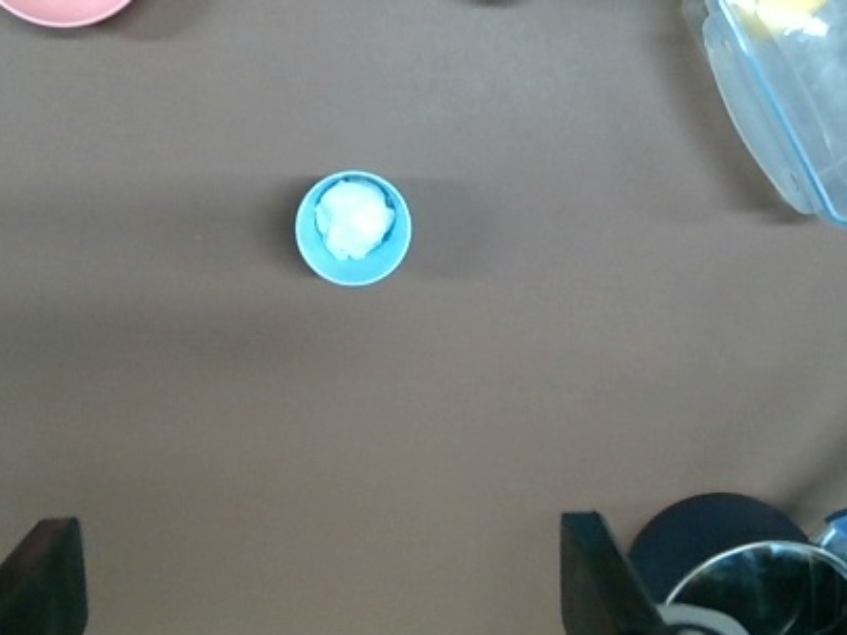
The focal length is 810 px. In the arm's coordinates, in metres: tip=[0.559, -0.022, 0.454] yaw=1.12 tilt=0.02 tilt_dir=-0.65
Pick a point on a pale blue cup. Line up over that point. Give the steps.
Pale blue cup: pixel (353, 229)
Spot straight below the gripper: (360, 228)
Gap right in the picture ≈ -0.004 m
Gap up in the picture ≈ -0.001 m
Picture right, in the arm's axes = (cos(yaw), sin(yaw)) = (cos(1.12), sin(1.12)) = (0.436, 0.900)
Picture up, in the arm's axes = (-sin(yaw), cos(yaw)) = (-0.900, 0.436)
Move = gap right × picture right + gap up × picture up = -0.004 × (0.436, 0.900) + (-0.001) × (-0.900, 0.436) = (-0.001, -0.004) m
Target = tip + move = (0.559, -0.022) + (-0.001, -0.004) = (0.558, -0.026) m
Distance to move = √((-0.001)² + (-0.004)²) = 0.004 m
Lined up to begin with (within 0.02 m)? 0.004 < 0.02, so yes
